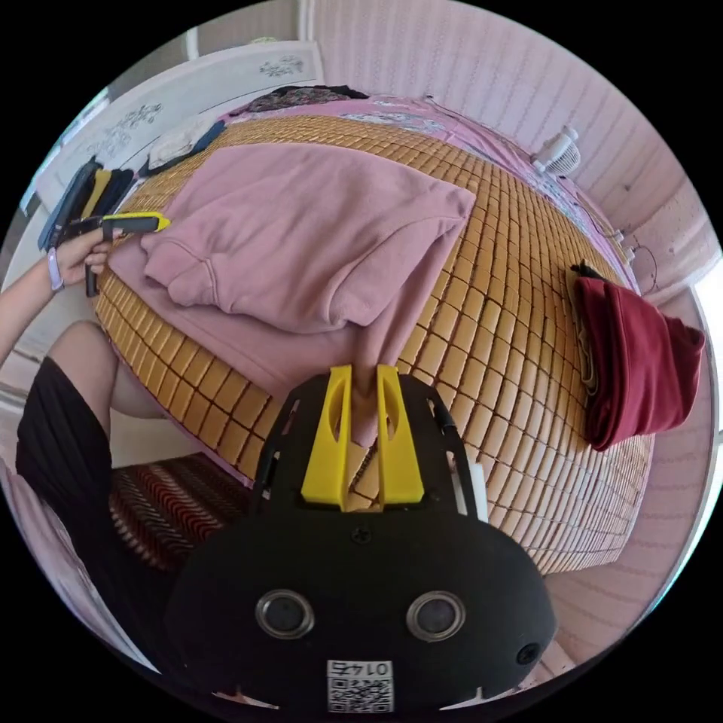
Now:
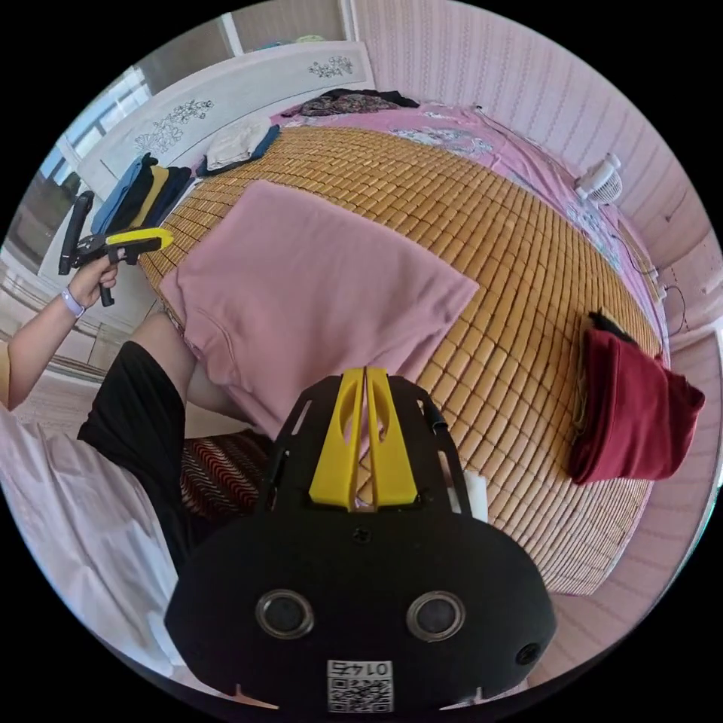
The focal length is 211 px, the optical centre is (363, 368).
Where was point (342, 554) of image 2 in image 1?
on the gripper
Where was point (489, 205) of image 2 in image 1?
[449, 168]
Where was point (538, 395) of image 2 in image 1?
[543, 353]
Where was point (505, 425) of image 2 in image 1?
[516, 393]
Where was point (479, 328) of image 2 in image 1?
[462, 279]
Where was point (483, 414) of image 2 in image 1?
[488, 382]
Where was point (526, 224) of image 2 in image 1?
[489, 185]
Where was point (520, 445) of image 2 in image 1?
[537, 416]
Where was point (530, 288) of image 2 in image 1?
[508, 240]
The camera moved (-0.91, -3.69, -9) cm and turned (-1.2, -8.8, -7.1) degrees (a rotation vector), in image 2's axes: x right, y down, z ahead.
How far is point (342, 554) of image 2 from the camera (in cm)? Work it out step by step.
Match in image 1: it moves with the camera, so can't triangulate
Depth by eye ≈ 4.0 cm
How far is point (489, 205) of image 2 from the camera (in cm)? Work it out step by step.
Match in image 1: (449, 168)
Lens distortion: too large to triangulate
Depth by eye ≈ 37.8 cm
